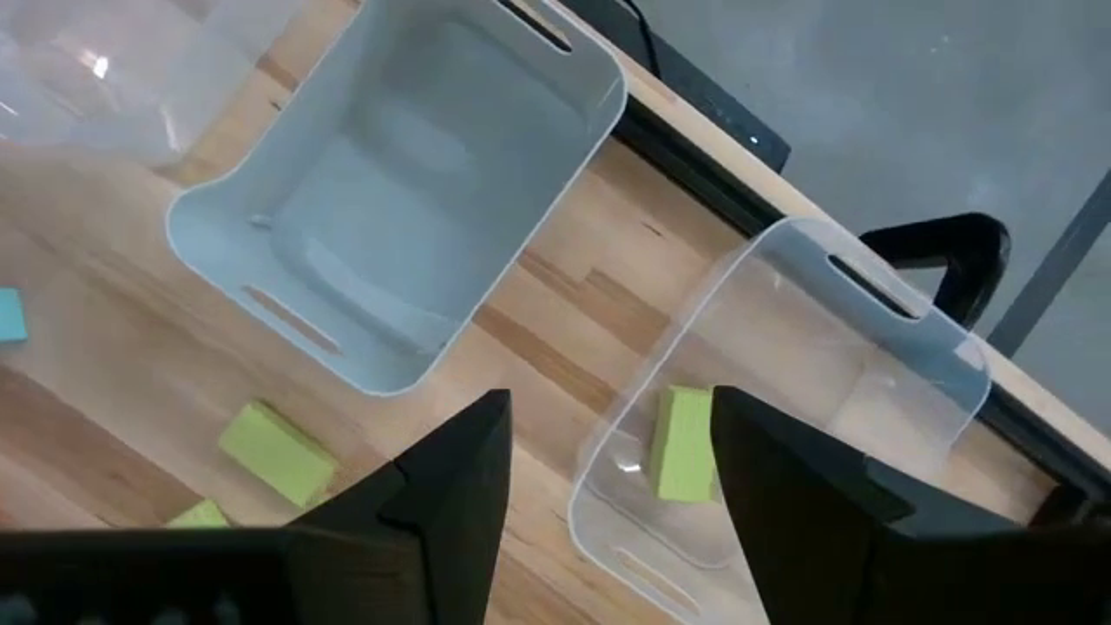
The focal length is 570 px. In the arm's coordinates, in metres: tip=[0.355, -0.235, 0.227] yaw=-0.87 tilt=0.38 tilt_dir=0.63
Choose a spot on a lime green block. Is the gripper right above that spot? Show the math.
Lime green block: pixel (268, 445)
Going straight down, the gripper lands at: (574, 351)
Offset right in the picture ~ -0.178 m
Offset up in the picture ~ -0.055 m
Picture right, in the arm's axes = (cos(yaw), sin(yaw)) = (cos(-0.87), sin(-0.87)) = (0.645, -0.764)
Picture up, in the arm's axes = (-sin(yaw), cos(yaw)) = (0.764, 0.645)
Move = offset right * picture right + offset up * picture up = -0.178 * (0.645, -0.764) + (-0.055) * (0.764, 0.645) = (-0.157, 0.101) m
Target = tip + move = (0.355, -0.235) + (-0.157, 0.101) = (0.198, -0.134) m
Length of the move = sqrt((-0.157)**2 + 0.101**2) = 0.187 m
Lined up (within 0.02 m)? 0.187 >= 0.02, so no
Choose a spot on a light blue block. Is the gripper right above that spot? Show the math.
Light blue block: pixel (13, 327)
Going straight down, the gripper lands at: (574, 351)
Offset right in the picture ~ -0.323 m
Offset up in the picture ~ 0.013 m
Picture right, in the arm's axes = (cos(yaw), sin(yaw)) = (cos(-0.87), sin(-0.87)) = (0.645, -0.764)
Picture up, in the arm's axes = (-sin(yaw), cos(yaw)) = (0.764, 0.645)
Move = offset right * picture right + offset up * picture up = -0.323 * (0.645, -0.764) + 0.013 * (0.764, 0.645) = (-0.198, 0.255) m
Target = tip + move = (0.355, -0.235) + (-0.198, 0.255) = (0.157, 0.020) m
Length of the move = sqrt((-0.198)**2 + 0.255**2) = 0.323 m
Lined up (within 0.02 m)? 0.323 >= 0.02, so no
